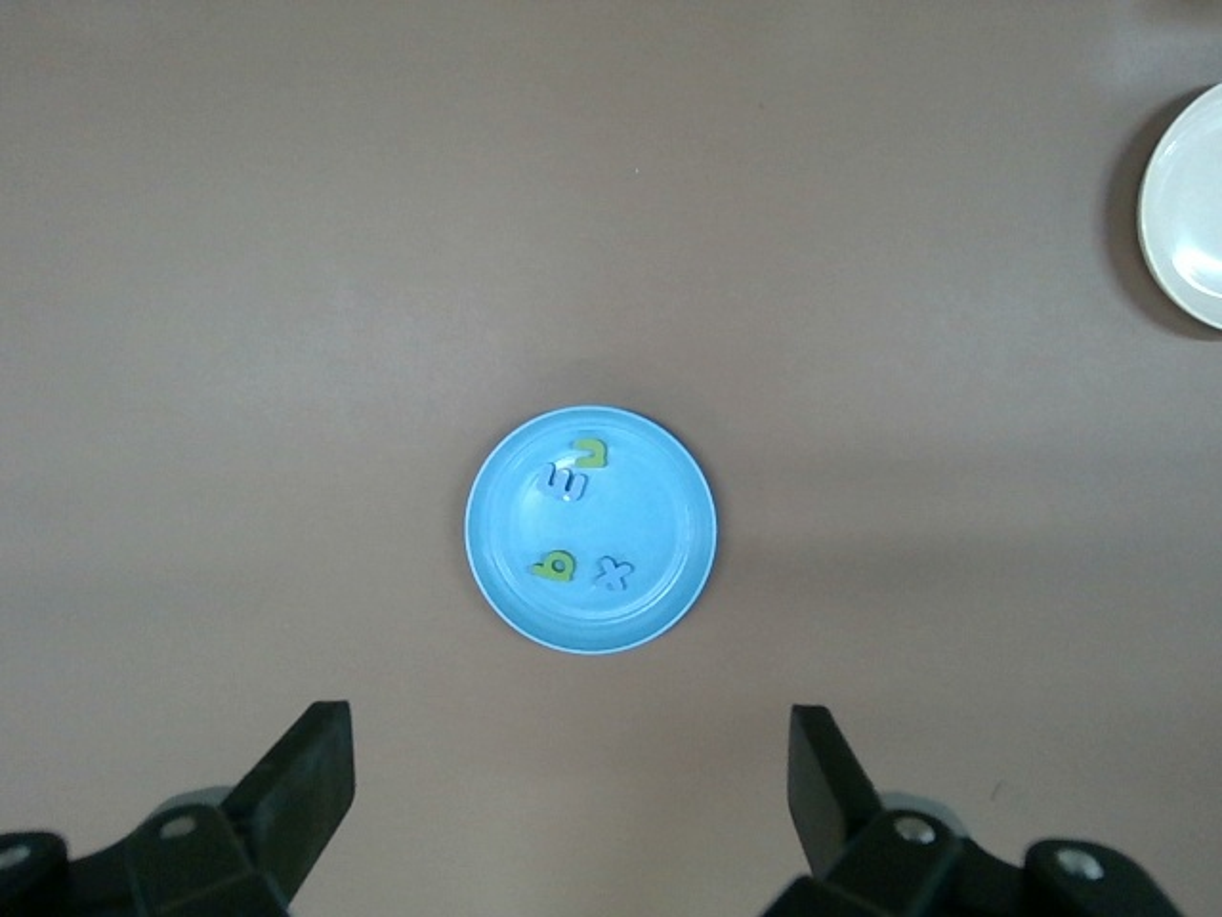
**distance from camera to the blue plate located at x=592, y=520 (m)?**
0.610 metres

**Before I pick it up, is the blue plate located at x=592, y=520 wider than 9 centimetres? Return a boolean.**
True

